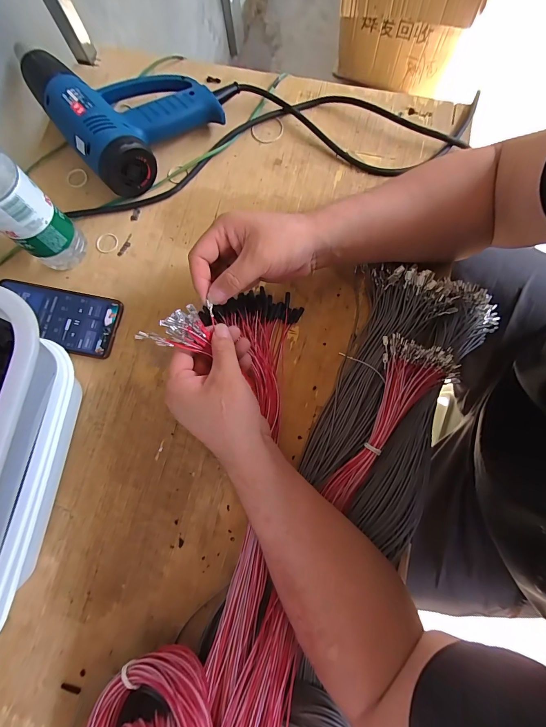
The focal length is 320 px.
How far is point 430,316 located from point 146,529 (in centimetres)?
40.5

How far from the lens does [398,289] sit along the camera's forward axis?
39.4cm

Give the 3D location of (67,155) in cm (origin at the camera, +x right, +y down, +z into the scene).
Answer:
(-29.0, -29.4, 45.4)

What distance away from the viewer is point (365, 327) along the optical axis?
398 mm

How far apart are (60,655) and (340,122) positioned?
735 millimetres

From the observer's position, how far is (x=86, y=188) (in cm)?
45.0

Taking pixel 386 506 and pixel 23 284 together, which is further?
pixel 23 284

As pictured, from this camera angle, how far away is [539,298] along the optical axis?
45.0 cm

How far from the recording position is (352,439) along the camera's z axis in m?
0.360

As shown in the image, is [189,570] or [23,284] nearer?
[189,570]

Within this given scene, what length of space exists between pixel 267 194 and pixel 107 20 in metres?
0.527

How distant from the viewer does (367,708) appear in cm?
24.6

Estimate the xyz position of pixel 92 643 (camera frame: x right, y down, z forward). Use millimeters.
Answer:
(-191, 297, 342)

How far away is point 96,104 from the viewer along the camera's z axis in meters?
0.385

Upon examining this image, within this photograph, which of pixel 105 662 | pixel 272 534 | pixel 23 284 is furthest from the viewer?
pixel 23 284

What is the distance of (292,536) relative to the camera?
26.9 centimetres

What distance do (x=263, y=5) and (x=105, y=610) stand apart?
1.945 metres

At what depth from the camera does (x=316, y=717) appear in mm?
288

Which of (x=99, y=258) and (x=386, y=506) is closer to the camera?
(x=386, y=506)

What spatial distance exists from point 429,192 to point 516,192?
87 mm

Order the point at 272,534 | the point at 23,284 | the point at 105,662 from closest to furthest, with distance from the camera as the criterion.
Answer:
the point at 272,534 < the point at 105,662 < the point at 23,284

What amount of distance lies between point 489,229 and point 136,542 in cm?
52.2

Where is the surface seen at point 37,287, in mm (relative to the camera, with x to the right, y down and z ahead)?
(-302, -98, 413)
